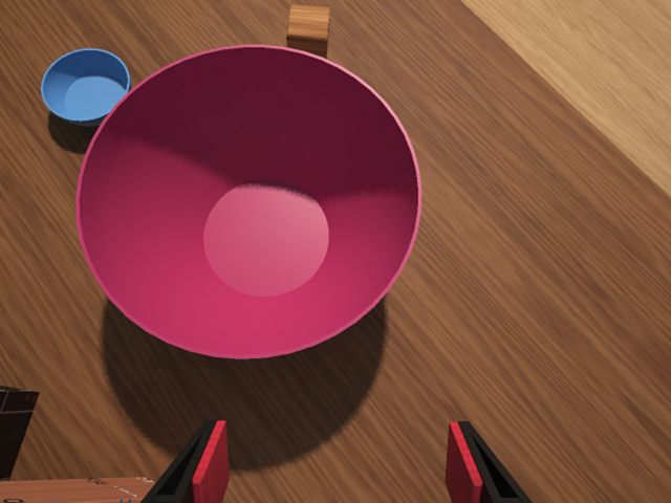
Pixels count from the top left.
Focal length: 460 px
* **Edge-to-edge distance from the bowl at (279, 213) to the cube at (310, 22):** 0.06 metres
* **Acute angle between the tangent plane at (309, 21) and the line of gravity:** 90 degrees
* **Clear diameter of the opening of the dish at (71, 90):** 0.05 metres
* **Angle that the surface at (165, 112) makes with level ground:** 69 degrees
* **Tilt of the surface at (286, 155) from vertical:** 40 degrees
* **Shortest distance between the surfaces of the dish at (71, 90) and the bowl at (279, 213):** 0.06 metres
